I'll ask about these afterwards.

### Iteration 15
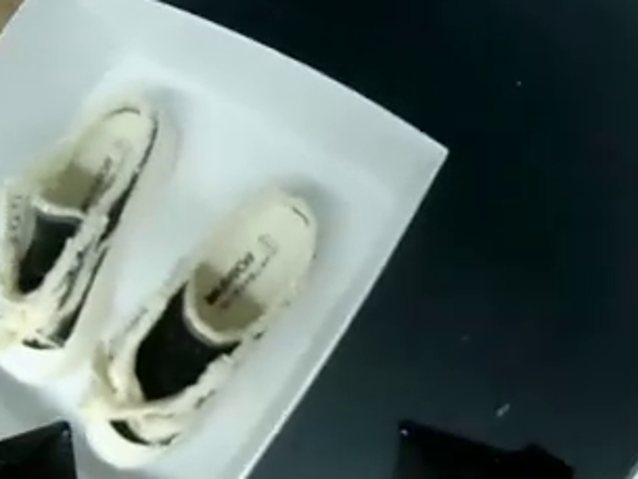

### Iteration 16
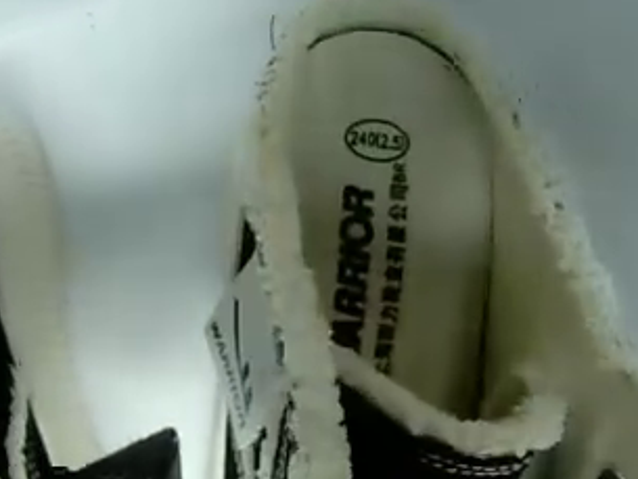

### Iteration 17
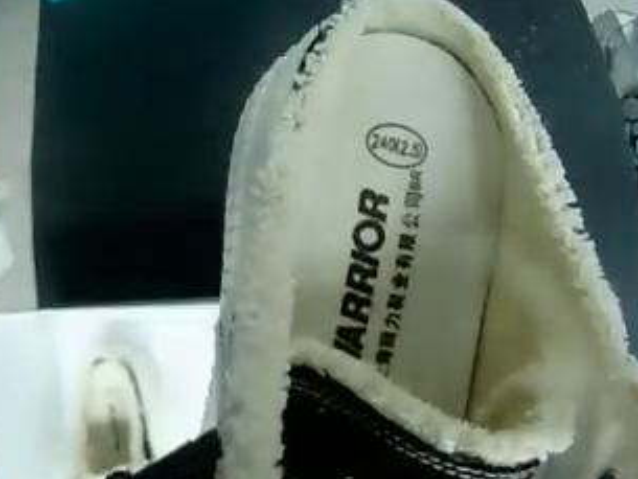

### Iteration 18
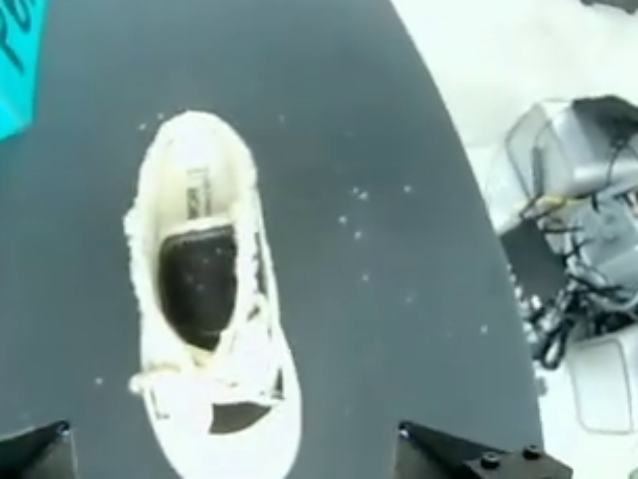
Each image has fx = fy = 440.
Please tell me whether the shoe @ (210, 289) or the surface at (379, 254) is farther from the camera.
The surface at (379, 254)
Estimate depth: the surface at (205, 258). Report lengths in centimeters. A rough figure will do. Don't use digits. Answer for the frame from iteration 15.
Thirty-two centimetres
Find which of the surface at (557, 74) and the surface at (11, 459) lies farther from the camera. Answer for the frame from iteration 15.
The surface at (557, 74)
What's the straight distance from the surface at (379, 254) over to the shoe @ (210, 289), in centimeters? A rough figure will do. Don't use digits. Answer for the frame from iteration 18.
Fourteen centimetres
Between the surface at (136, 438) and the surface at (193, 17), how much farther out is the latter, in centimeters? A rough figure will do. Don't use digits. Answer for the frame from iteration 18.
Thirteen centimetres
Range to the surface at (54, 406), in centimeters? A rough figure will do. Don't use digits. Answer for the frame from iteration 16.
Twelve centimetres
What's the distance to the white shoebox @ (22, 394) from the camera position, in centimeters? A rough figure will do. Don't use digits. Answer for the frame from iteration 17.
Thirty-one centimetres
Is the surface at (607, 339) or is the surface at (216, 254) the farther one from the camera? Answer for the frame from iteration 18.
The surface at (607, 339)
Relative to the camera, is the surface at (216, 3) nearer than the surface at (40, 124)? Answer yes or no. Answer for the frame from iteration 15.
No
